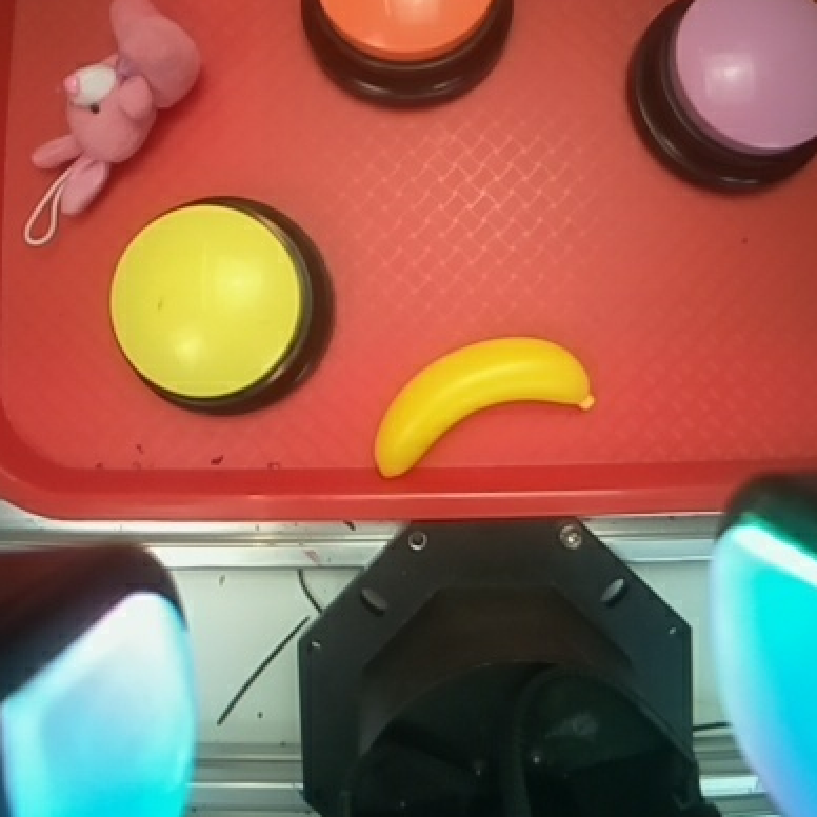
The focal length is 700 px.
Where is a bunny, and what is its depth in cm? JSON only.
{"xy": [116, 93], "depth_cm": 27.1}
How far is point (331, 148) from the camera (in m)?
0.293
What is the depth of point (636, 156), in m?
0.297
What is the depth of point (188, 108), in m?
0.293
